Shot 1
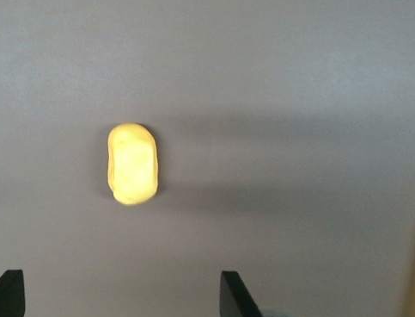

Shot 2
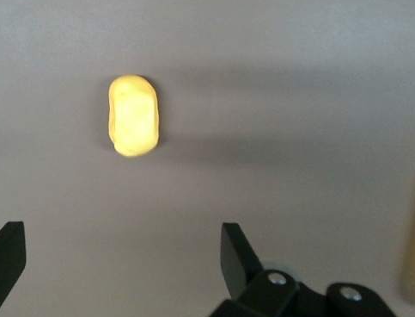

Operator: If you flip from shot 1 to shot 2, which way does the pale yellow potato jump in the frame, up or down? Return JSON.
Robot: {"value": "up"}
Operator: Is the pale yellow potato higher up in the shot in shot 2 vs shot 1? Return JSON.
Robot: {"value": "yes"}
